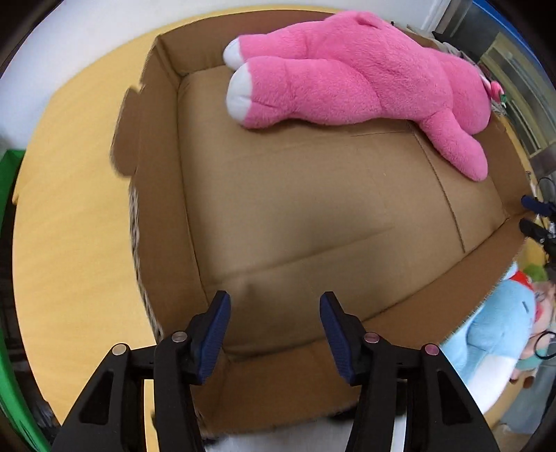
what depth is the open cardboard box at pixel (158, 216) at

Relative to the camera, the open cardboard box at pixel (158, 216) sits at a depth of 121 mm.

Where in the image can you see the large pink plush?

(351, 80)

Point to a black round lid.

The camera can't see the black round lid from here.

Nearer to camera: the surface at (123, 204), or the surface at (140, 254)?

Measured from the camera, the closer of the surface at (123, 204) and the surface at (140, 254) is the surface at (140, 254).

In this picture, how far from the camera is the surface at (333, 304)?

From where the picture was taken, the surface at (333, 304) is about 101 mm away.

